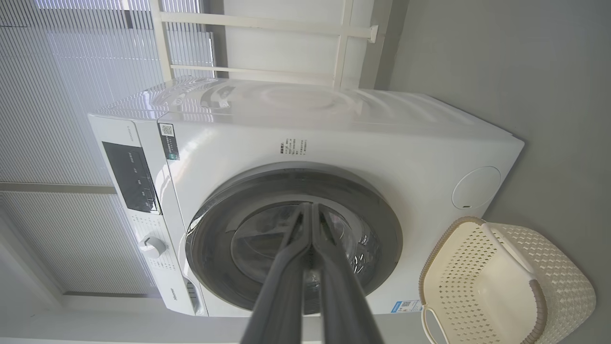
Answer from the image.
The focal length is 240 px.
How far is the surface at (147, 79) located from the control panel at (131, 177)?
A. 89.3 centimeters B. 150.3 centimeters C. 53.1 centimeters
A. 89.3 centimeters
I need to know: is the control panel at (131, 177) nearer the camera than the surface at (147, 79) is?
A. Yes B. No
A. Yes
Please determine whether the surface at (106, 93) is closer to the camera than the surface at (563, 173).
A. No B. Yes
A. No
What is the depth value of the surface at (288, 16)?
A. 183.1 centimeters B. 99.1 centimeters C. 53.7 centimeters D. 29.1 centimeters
B. 99.1 centimeters
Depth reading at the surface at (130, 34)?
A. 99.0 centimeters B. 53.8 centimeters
A. 99.0 centimeters
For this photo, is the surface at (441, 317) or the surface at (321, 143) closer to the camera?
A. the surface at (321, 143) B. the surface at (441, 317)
A. the surface at (321, 143)
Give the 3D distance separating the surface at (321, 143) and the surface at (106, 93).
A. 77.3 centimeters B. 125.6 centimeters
B. 125.6 centimeters
